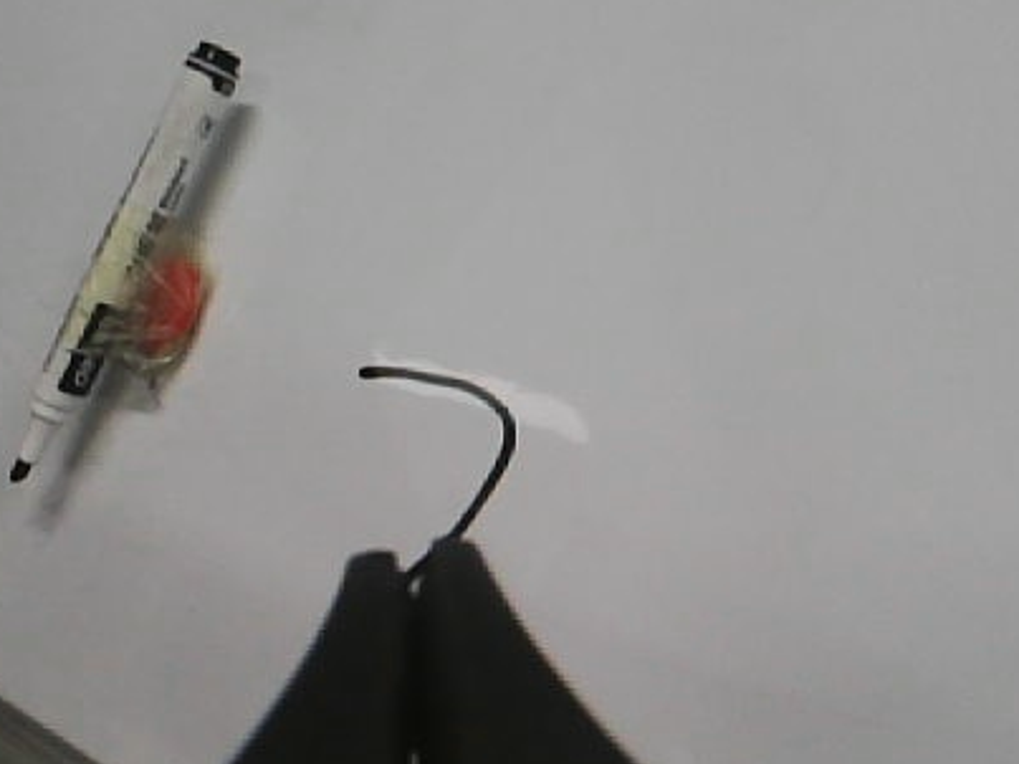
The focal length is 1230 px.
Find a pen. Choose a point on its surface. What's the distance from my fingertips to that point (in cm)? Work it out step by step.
Where the fingertips would meet: at (424, 638), depth ≈ 11.7 cm
Pen: at (195, 107), depth ≈ 35.1 cm
Forward = object depth − fingertip depth = 35.1 − 11.7 = 23.4 cm
Right of the fingertips ≈ -6.3 cm
Down from the fingertips ≈ -8.7 cm
Distance = √(forward² + right² + down²) = √(23.4² + (-6.3)² + (-8.7)²) = 25.7 cm
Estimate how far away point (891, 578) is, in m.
0.235
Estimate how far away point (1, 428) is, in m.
0.400
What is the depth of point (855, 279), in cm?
25.2
